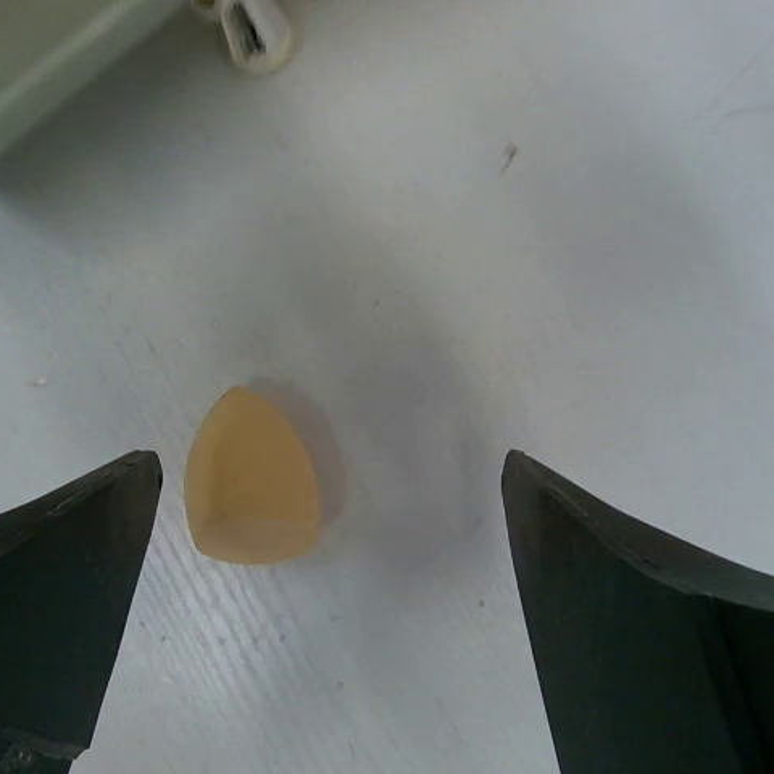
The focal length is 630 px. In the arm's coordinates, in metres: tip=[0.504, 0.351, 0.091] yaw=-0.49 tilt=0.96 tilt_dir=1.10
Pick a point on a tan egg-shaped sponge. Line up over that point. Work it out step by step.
Tan egg-shaped sponge: pixel (250, 482)
Spot straight below the gripper: (342, 460)
Error right in the image ≈ -0.024 m
Error up in the image ≈ -0.006 m
Image right, in the arm's axes = (cos(yaw), sin(yaw)) = (cos(-0.49), sin(-0.49)) = (0.882, -0.471)
Image up, in the arm's axes = (-sin(yaw), cos(yaw)) = (0.471, 0.882)
Move = error right * image right + error up * image up = -0.024 * (0.882, -0.471) + (-0.006) * (0.471, 0.882) = (-0.024, 0.006) m
Goal = tip + move = (0.504, 0.351) + (-0.024, 0.006) = (0.480, 0.357) m
Distance to move = sqrt((-0.024)^2 + 0.006^2) = 0.025 m
Already lined up (within 0.02 m)? 0.025 >= 0.02, so no
